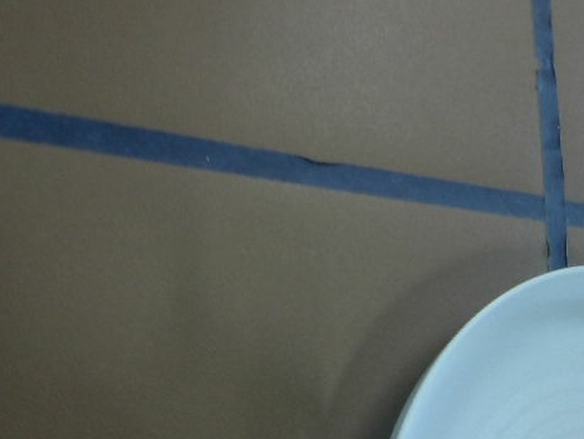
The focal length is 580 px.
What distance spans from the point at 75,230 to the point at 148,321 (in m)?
0.032

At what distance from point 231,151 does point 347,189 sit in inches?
1.58

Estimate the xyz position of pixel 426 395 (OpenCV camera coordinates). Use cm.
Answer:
(3.9, 5.1, 16.6)

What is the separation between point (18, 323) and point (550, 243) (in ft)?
0.595

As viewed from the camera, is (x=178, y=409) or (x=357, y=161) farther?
(x=357, y=161)

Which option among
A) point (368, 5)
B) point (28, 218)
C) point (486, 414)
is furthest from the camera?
point (368, 5)

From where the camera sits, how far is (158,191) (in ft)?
0.572

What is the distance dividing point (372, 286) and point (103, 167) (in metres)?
0.090

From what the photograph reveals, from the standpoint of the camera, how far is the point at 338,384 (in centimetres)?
17.9

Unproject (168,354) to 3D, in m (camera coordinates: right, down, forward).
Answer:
(-0.035, 0.038, 0.164)

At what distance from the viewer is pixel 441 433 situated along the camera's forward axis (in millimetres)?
176

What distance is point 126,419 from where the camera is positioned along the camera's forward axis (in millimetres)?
157

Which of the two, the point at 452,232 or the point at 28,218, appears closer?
the point at 28,218

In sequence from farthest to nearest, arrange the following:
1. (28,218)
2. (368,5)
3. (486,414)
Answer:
(368,5) → (486,414) → (28,218)

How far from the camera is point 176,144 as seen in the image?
0.588 feet

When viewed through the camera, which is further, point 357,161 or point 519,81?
point 519,81

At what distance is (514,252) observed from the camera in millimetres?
210

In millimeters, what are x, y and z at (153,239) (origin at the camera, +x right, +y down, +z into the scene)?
(-40, 6, 171)

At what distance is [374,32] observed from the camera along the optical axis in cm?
21.2

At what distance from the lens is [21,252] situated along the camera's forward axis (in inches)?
6.26

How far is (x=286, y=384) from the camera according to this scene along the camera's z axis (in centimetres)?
17.4

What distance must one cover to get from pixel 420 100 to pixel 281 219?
0.071 metres

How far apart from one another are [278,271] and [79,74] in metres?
0.082
